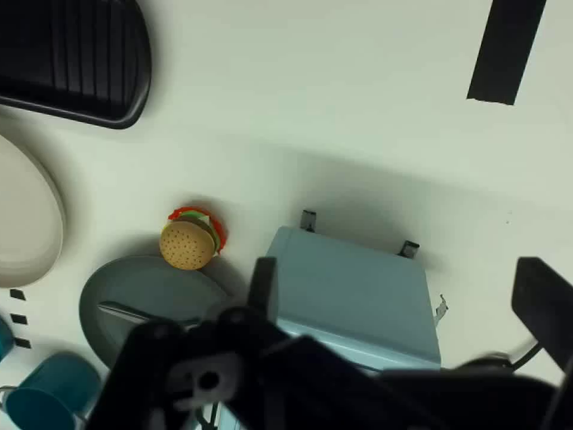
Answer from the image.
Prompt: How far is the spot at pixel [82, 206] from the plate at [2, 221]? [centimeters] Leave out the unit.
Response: 12.7

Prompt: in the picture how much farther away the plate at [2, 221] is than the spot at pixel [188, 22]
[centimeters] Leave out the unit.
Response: 15.4

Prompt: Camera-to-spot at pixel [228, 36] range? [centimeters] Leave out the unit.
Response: 48.5

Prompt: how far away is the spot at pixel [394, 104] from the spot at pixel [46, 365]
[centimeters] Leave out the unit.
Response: 65.5

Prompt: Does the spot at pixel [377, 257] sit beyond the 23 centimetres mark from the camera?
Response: Yes.

